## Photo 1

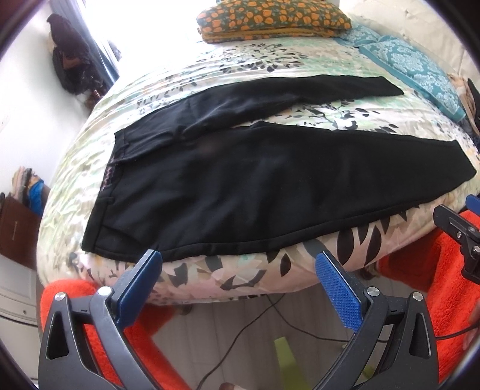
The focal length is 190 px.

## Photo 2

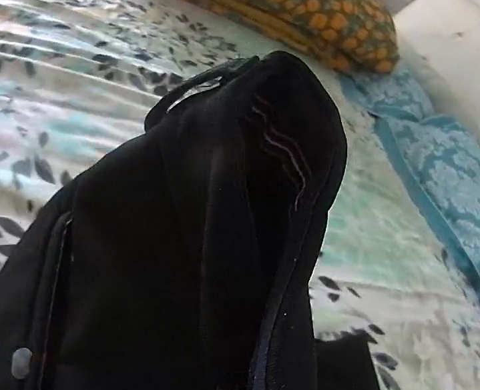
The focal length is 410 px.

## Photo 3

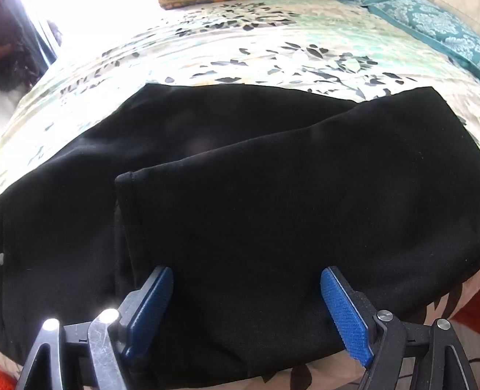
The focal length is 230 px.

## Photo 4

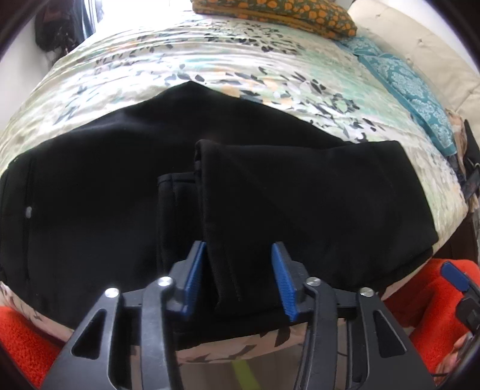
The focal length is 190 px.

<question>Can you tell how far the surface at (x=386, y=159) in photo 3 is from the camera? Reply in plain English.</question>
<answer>The depth is 13.5 centimeters.</answer>
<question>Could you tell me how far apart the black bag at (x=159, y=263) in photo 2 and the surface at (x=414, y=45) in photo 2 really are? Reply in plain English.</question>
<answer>About 167.5 centimeters.</answer>
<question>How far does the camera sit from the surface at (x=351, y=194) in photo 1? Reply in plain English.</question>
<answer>Maybe 22.5 centimeters.</answer>
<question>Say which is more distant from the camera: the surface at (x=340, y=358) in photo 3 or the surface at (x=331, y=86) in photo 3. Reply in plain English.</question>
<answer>The surface at (x=331, y=86) in photo 3 lies farther out.</answer>
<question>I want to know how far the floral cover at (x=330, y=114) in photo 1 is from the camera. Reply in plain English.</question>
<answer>The depth is 33.5 centimeters.</answer>
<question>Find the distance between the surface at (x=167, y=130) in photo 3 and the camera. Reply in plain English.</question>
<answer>It's 17.7 centimeters away.</answer>
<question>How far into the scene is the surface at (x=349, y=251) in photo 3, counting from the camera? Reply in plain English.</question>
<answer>11.5 centimeters.</answer>
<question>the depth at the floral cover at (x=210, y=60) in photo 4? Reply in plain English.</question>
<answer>Around 29.6 centimeters.</answer>
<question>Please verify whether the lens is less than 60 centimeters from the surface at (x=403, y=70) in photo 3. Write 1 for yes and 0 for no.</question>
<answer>1</answer>
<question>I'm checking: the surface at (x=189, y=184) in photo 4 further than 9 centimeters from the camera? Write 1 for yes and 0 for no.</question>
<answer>1</answer>
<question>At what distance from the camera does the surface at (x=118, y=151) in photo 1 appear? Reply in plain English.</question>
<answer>Its depth is about 36.2 centimeters.</answer>
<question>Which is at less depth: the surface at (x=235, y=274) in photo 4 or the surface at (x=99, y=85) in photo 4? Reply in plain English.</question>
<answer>The surface at (x=235, y=274) in photo 4 is the nearer one.</answer>
